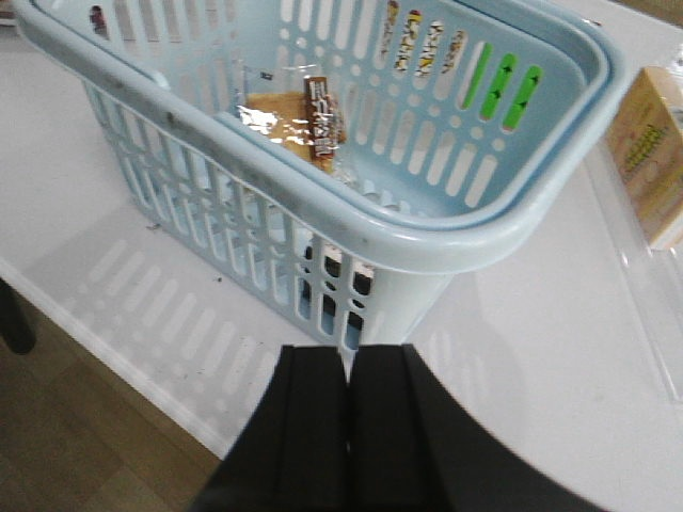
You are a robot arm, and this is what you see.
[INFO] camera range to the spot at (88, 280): 39 cm
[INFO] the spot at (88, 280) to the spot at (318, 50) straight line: 26 cm
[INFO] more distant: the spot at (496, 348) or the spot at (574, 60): The spot at (496, 348)
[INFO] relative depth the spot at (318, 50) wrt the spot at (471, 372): 7 cm
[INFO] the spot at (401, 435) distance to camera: 8 cm
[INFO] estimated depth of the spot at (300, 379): 10 cm
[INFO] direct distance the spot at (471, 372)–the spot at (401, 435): 31 cm
